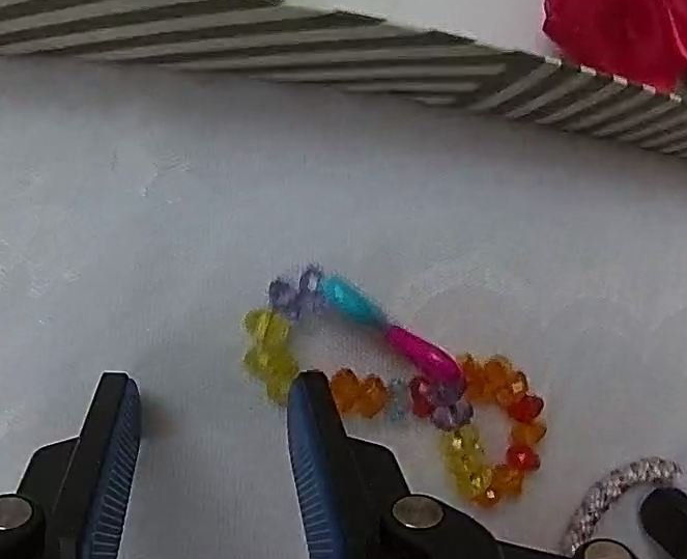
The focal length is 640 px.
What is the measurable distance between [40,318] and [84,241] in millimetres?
19

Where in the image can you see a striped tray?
(173, 30)

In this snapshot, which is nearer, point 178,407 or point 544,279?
point 178,407

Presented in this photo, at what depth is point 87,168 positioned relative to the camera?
0.127m

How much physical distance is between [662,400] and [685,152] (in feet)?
0.258

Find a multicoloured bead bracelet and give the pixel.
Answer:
[397,393]

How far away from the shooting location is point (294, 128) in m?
0.145

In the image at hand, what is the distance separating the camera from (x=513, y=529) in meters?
0.155

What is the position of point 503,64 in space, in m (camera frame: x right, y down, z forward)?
(0.036, -0.045, 0.131)

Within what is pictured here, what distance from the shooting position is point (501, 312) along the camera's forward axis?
160 millimetres

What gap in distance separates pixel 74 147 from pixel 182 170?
0.025 metres

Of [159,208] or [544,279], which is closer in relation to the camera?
[159,208]

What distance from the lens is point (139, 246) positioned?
5.09 inches

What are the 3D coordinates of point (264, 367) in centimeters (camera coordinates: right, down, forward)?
(-1.7, 1.9, 13.5)

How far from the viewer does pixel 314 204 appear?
0.145m

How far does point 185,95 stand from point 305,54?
0.097 ft

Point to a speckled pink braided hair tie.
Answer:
(621, 483)

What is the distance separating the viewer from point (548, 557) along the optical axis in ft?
0.266

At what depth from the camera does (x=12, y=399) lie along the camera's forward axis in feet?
0.380
